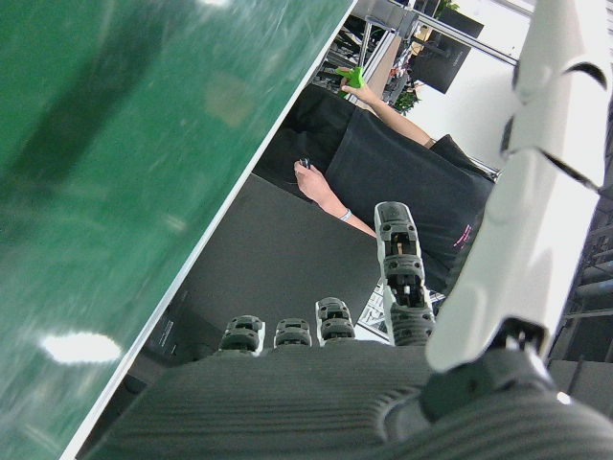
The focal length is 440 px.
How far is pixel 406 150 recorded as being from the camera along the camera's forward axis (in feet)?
4.315

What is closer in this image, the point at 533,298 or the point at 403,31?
the point at 533,298

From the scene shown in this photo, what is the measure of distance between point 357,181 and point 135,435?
1270 mm

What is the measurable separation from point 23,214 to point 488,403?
0.121 metres

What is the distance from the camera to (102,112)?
12.8 cm

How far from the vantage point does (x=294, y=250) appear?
0.582 metres

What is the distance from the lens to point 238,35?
0.608 feet

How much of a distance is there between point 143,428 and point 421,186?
4.204 feet

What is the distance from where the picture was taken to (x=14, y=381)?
0.159 metres

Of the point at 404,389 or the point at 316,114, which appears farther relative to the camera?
the point at 316,114

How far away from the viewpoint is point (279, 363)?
0.304 feet

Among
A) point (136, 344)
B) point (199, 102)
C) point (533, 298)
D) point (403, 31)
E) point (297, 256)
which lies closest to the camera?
point (533, 298)

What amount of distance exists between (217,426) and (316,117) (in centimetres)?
132.8

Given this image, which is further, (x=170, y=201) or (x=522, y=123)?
(x=170, y=201)

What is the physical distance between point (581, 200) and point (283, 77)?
8.54 inches

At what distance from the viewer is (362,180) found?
51.96 inches

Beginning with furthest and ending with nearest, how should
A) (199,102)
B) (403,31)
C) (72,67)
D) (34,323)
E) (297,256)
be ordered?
(403,31) → (297,256) → (199,102) → (34,323) → (72,67)

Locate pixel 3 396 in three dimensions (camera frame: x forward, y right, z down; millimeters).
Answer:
(157, -108, 58)

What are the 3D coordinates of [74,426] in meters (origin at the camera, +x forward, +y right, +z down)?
(0.232, -0.123, 0.102)

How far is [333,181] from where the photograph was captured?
1339mm

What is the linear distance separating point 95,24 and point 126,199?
0.070 metres

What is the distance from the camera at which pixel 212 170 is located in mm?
230

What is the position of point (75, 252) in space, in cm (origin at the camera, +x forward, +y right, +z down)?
(15.2, -8.0, 0.7)
